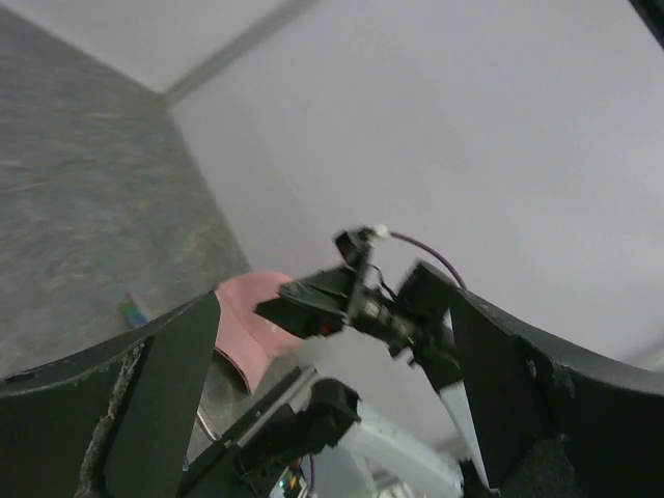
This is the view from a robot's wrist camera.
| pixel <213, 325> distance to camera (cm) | 14.2 |
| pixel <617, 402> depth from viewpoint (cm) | 6.2 |
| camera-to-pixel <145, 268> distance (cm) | 55.5 |
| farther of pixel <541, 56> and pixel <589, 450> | pixel <541, 56> |
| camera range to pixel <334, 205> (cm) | 92.3 |
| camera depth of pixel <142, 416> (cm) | 9.2 |
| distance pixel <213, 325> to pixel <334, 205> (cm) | 79.2 |
